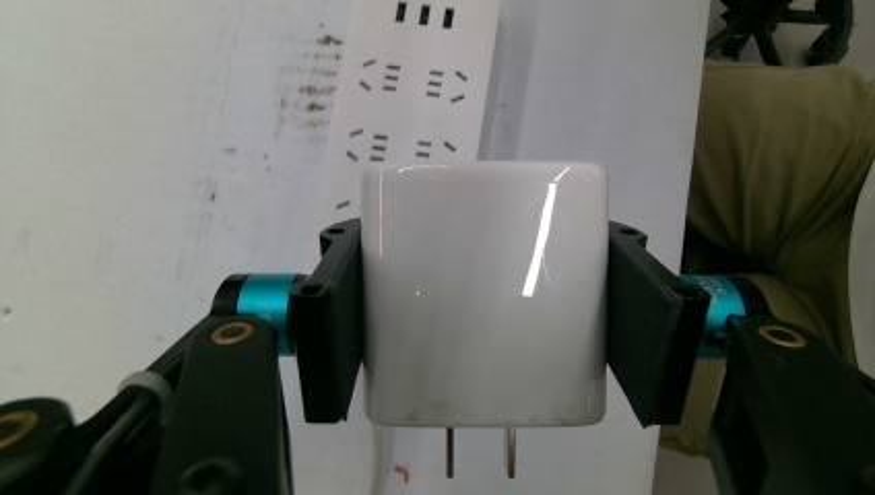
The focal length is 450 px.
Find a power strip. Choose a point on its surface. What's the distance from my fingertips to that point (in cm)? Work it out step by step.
Where the fingertips would meet: pixel (475, 277), depth ≈ 11.4 cm
Power strip: pixel (419, 44), depth ≈ 25.9 cm
Ahead = object depth − fingertip depth = 25.9 − 11.4 = 14.5 cm
Right of the fingertips ≈ -2.0 cm
Down from the fingertips ≈ -12.5 cm
Distance = √(ahead² + right² + down²) = √(14.5² + (-2.0)² + (-12.5)²) = 19.2 cm
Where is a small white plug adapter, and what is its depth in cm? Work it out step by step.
Pixel: (483, 232)
Opposite edges: (485, 163), (485, 425)
Size in pixels = 425 − 163 = 262 px
True size ≈ 4.4 cm
Depth = focal length × true size ÷ size in pixels = 450 × 4.4 ÷ 262 = 7.6 cm
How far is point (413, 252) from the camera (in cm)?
7.4
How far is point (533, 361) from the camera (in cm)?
7.4
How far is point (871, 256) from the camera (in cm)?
32.9
